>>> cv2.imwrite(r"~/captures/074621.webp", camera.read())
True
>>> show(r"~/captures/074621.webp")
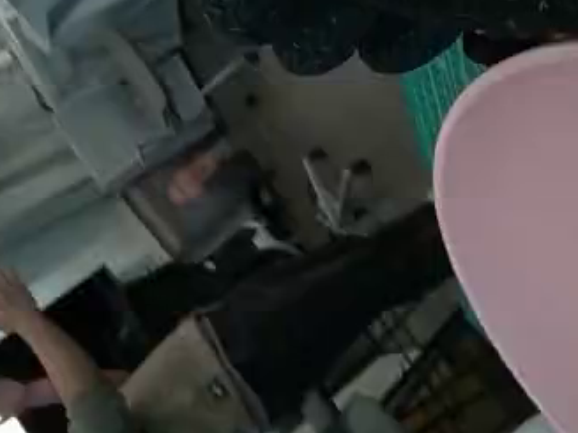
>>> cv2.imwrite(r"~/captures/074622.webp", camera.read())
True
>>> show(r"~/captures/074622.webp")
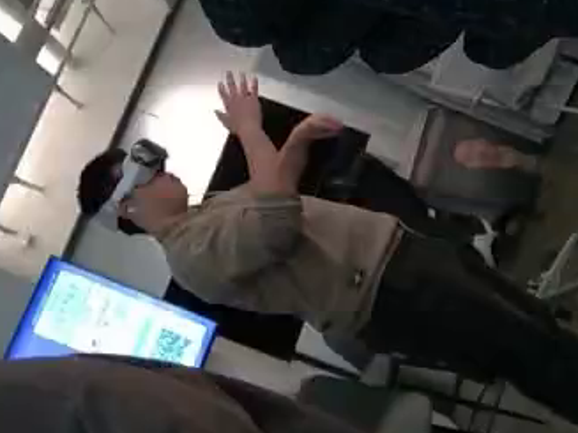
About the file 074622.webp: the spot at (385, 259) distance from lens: 1.423 m
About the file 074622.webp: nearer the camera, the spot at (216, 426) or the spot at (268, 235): the spot at (216, 426)
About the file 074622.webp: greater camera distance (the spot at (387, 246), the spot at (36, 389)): the spot at (387, 246)
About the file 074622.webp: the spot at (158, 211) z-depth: 1.525 m
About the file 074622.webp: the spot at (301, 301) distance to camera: 1.427 m
